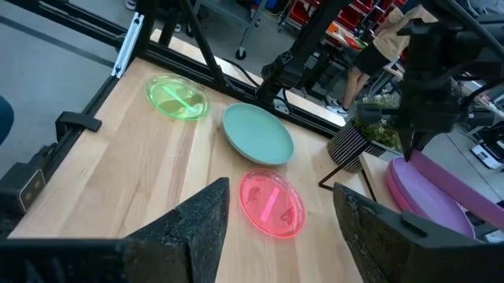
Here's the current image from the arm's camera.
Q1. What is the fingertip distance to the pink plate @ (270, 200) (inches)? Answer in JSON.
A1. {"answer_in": 17.2}

